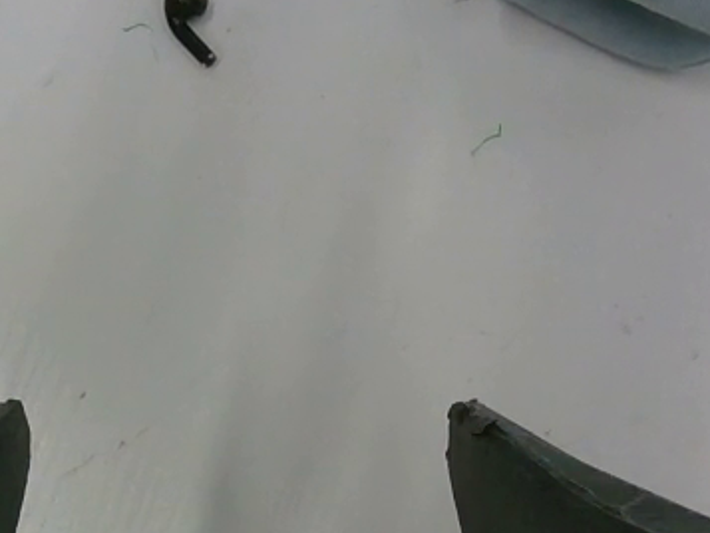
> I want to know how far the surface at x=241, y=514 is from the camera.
24.4 centimetres.
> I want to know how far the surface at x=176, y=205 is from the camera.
26.8 centimetres.
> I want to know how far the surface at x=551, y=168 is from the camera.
29.9 centimetres.
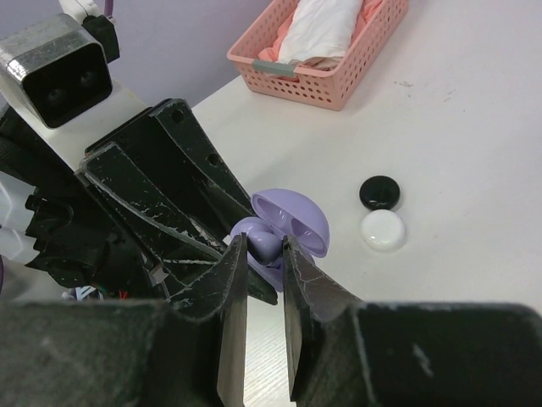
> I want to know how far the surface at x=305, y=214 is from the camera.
15.4 centimetres.
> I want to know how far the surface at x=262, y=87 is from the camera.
57.9 centimetres.
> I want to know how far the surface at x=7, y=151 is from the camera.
21.2 centimetres.
